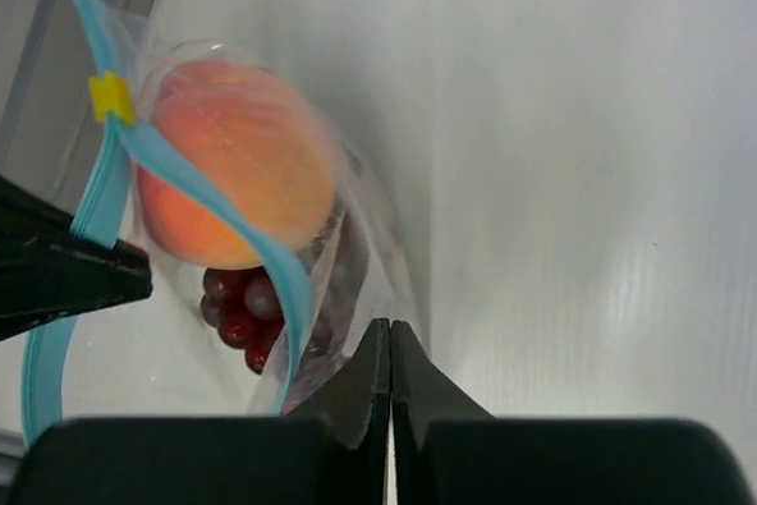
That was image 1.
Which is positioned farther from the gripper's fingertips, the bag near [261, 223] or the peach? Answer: peach
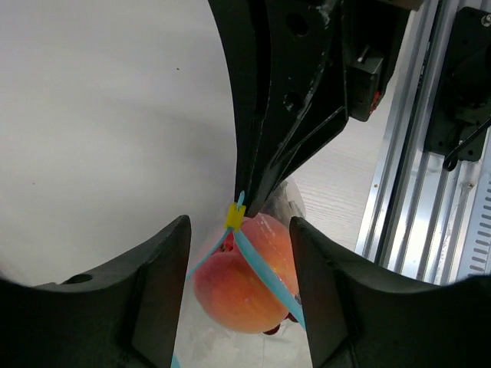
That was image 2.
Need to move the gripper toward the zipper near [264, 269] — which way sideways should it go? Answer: right
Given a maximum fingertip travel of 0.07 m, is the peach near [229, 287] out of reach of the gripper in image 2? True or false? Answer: False
